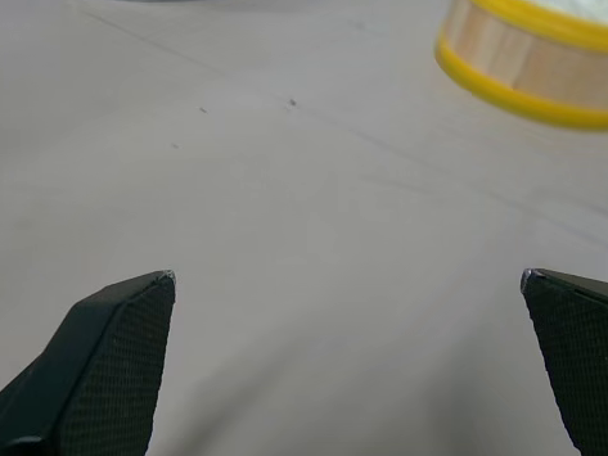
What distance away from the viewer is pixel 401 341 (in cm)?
16.7

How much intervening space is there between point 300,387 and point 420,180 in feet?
0.427

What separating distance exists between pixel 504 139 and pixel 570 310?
0.227m

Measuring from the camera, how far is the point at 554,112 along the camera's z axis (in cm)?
31.4

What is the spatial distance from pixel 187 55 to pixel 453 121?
167 mm

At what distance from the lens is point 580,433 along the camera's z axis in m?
0.081

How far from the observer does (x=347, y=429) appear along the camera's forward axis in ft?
0.472

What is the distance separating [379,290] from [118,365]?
127 mm

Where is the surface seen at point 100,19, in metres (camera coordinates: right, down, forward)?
(-0.137, -0.141, 0.341)

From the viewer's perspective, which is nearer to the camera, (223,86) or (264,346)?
(264,346)

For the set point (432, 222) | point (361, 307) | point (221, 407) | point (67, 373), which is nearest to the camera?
point (67, 373)

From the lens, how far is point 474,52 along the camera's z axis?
1.060 feet

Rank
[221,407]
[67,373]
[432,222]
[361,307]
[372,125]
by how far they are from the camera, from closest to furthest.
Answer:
1. [67,373]
2. [221,407]
3. [361,307]
4. [432,222]
5. [372,125]

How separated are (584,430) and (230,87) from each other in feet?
0.835

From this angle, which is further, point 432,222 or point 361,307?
point 432,222

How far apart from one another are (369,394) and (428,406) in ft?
0.057

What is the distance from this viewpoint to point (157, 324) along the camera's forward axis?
9.0cm

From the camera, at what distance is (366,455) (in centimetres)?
13.8

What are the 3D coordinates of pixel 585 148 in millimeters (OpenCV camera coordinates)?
(167, -47, 301)

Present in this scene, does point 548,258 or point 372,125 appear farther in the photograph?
point 372,125

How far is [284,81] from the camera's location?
0.997 ft

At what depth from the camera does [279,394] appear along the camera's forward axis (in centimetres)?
15.1

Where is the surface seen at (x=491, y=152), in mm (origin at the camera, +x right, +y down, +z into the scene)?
(102, -41, 277)
